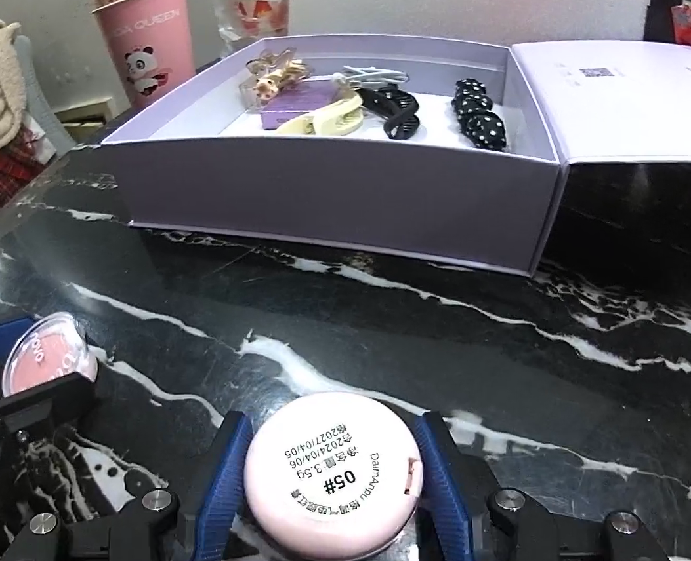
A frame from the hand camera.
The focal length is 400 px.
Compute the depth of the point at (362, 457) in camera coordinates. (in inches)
Estimated at 3.8 inches.
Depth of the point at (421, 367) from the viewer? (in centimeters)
Around 14.2 centimeters.
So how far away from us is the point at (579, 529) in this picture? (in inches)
Around 2.5 inches.
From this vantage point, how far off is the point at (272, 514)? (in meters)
Approximately 0.087 meters.
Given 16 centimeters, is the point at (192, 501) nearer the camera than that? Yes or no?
Yes.
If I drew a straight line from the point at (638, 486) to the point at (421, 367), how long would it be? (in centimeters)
9.4 centimeters or so.
